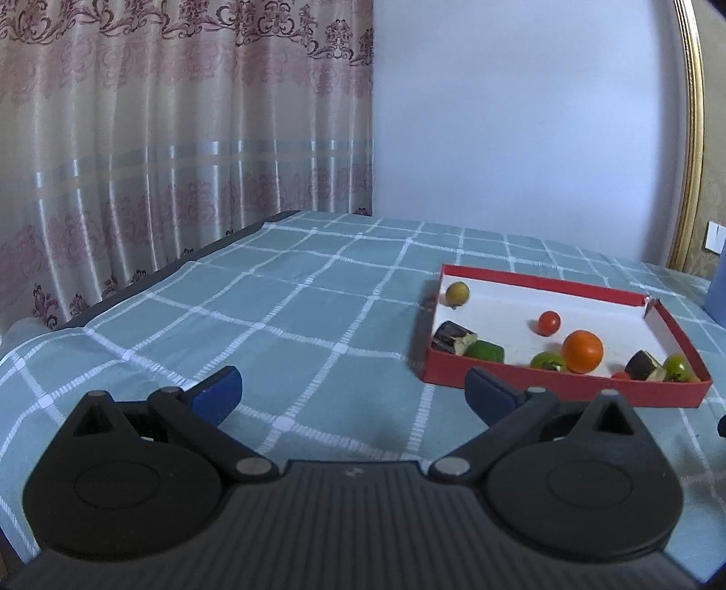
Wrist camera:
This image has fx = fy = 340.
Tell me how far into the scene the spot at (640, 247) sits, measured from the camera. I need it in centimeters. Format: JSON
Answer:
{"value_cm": 85.1}
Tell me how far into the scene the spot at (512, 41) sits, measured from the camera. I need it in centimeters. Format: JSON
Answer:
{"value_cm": 85.8}
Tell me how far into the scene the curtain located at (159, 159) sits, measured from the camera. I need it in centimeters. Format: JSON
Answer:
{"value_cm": 74.0}
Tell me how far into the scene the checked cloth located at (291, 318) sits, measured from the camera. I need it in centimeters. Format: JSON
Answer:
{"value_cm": 35.5}
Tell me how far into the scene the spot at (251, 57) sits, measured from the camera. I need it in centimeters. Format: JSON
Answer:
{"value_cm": 82.8}
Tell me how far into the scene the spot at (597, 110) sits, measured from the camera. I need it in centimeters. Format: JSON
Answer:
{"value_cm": 79.0}
